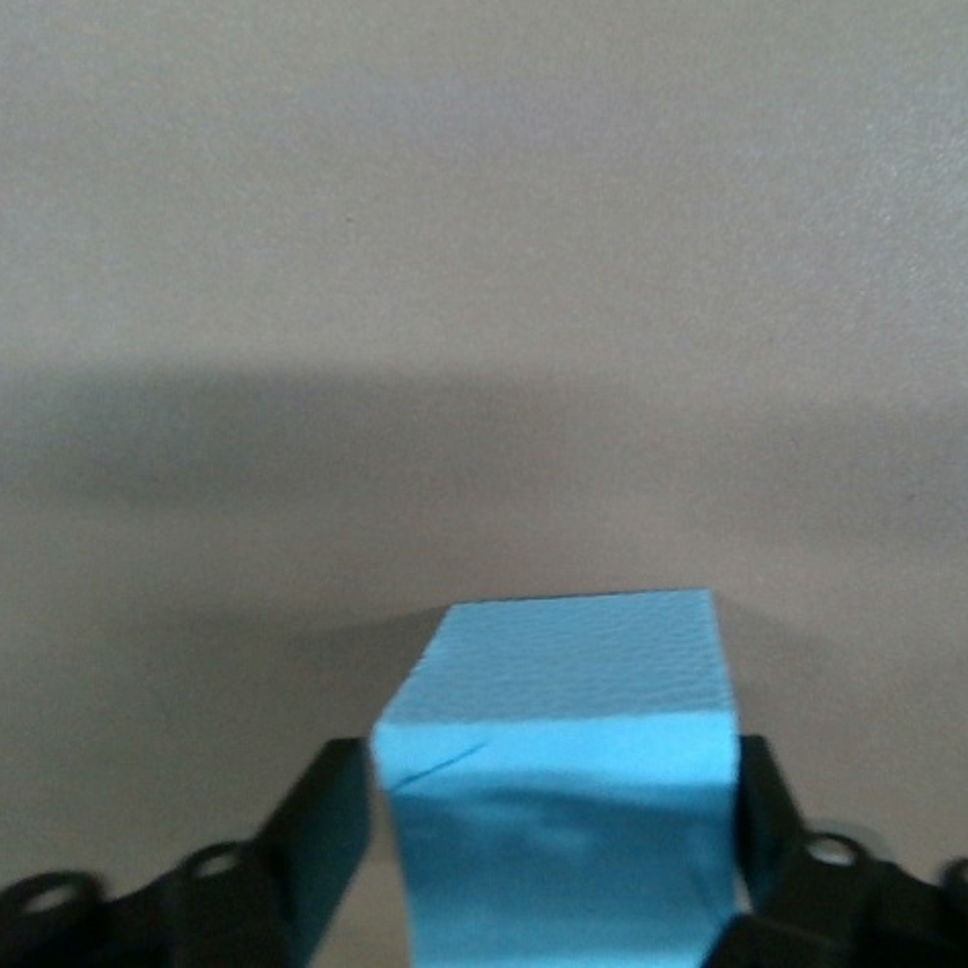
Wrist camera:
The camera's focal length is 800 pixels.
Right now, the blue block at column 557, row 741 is 4.6 cm from the gripper tips.
